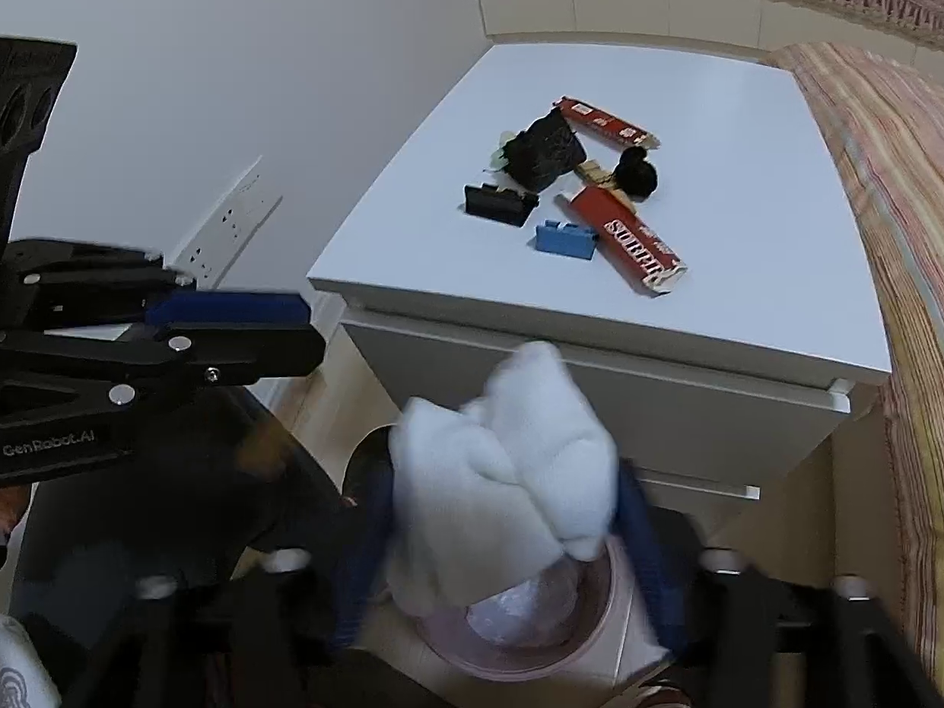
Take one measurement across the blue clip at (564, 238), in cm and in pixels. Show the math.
Actual size ≈ 3.4 cm
Edges: (535, 234), (596, 244)
Size in the image = √((596 − 535)² + (244 − 234)²) = 62 px
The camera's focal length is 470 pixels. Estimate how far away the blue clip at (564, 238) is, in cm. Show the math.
Distance from the camera = focal length × actual size ÷ size in the image = 470 × 3.4 ÷ 62 = 25.8 cm
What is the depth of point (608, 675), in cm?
50.5
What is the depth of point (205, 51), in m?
0.471
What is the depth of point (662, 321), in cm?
21.9
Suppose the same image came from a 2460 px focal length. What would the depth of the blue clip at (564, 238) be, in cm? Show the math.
Distance from the camera = focal length × actual size ÷ size in the image = 2460 × 3.4 ÷ 62 = 134.9 cm
